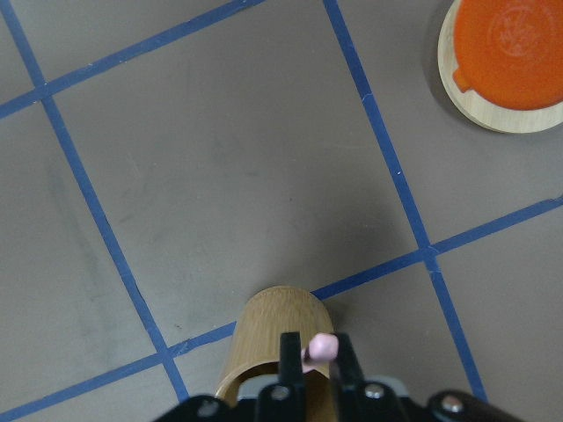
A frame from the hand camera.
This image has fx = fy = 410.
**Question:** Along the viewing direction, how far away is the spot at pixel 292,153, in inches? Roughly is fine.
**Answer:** 13

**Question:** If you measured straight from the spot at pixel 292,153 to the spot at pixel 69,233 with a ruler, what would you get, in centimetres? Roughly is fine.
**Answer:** 20

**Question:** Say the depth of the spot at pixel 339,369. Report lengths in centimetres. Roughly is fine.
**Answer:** 13

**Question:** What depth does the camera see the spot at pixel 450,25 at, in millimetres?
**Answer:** 304

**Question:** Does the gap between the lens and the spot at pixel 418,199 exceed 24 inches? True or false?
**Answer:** False.

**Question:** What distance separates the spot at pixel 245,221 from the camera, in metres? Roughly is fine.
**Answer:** 0.34

